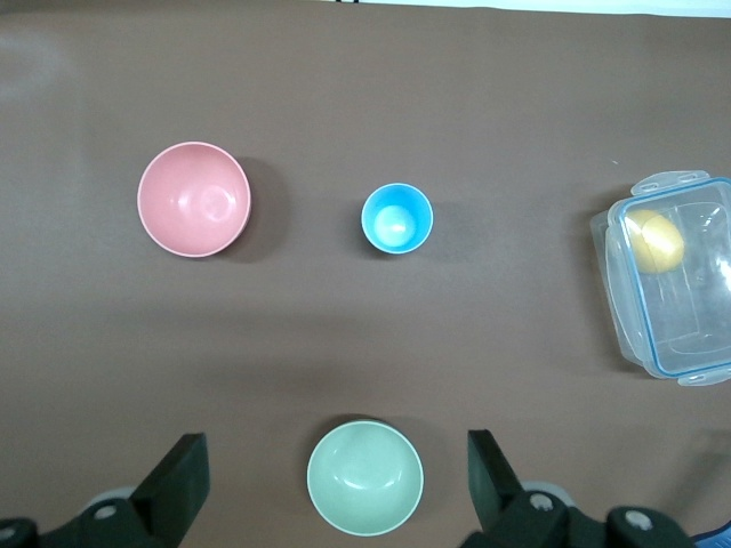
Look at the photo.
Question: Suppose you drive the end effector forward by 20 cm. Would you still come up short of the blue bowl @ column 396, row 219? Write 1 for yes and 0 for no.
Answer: 1

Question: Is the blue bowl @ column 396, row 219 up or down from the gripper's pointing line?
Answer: To aim directly at the blue bowl @ column 396, row 219, the end effector must shift, in its own frame, up.

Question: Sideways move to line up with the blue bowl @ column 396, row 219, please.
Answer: Roughly 5.0 cm to the right for the blue bowl @ column 396, row 219.

